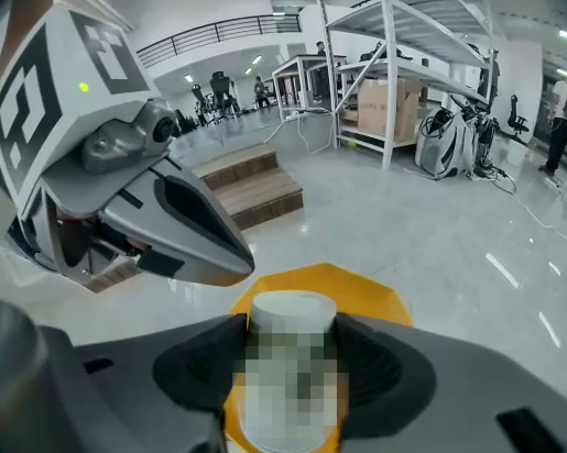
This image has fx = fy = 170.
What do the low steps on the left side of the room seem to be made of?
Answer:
The steps seem to be made of wood.
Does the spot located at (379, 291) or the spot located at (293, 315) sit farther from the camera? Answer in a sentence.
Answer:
The farther one is the spot located at (379, 291).
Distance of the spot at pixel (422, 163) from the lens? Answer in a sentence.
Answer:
The camera is 894 mm from the spot at pixel (422, 163).
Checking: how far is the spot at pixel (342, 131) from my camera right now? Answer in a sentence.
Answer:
The spot at pixel (342, 131) sits about 1317 mm away.
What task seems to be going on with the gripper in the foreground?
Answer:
gripping a white cylindrical object
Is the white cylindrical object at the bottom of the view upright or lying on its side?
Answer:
upright
